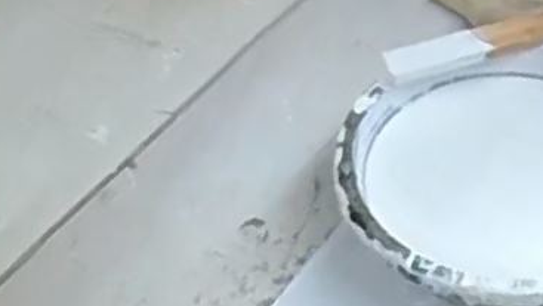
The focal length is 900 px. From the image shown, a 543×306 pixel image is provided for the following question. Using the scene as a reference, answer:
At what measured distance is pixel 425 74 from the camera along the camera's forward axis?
0.635 m

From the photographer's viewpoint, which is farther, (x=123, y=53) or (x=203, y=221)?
(x=123, y=53)

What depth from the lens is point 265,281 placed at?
65.2 cm

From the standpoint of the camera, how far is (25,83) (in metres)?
0.811

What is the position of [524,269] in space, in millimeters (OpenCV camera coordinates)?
(149, 69, 521)

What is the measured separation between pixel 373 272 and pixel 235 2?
340 mm

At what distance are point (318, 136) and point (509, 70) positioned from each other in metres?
0.166

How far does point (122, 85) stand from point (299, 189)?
0.199 meters

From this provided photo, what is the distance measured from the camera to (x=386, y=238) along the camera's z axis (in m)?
0.551

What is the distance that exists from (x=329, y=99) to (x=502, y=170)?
0.200 m

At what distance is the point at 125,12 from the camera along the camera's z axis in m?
0.863

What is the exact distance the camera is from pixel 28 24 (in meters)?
0.878

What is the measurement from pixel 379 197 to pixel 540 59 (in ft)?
0.569

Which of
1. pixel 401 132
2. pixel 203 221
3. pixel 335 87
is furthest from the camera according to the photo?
pixel 335 87

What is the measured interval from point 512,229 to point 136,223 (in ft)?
0.963

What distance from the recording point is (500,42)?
632 mm

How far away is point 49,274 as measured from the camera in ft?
2.228

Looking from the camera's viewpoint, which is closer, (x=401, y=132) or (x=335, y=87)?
(x=401, y=132)

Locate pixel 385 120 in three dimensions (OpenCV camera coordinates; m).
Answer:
(0.081, -0.023, 0.633)

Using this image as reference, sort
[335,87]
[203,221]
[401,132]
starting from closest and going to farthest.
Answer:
[401,132] < [203,221] < [335,87]

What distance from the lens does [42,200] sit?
0.717 m

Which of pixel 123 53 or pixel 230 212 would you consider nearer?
pixel 230 212

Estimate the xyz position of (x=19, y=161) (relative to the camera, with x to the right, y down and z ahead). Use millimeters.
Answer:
(-205, 7, 748)
